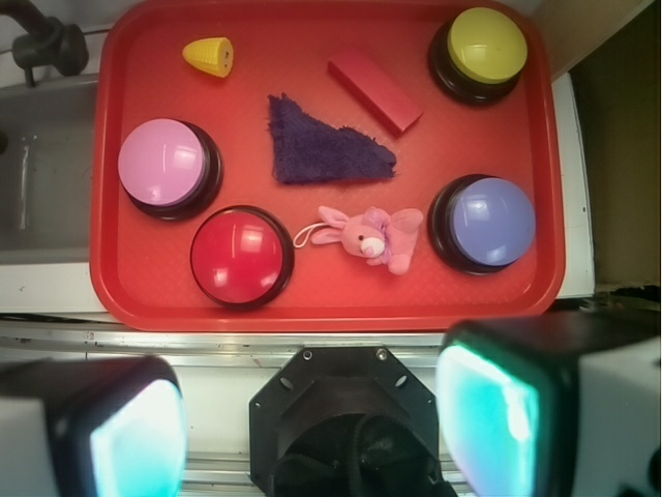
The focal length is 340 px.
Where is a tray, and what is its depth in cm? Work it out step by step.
Pixel: (283, 40)
Edge pixels: (94, 166), (558, 166)
Apparent size = 558 - 94 = 464 px
Actual size ≈ 40.4 cm
Distance = focal length * actual size / apparent size = 340 * 40.4 / 464 = 29.6 cm
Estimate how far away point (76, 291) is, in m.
0.299
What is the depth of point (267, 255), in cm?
26.8
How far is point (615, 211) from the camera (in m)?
0.277
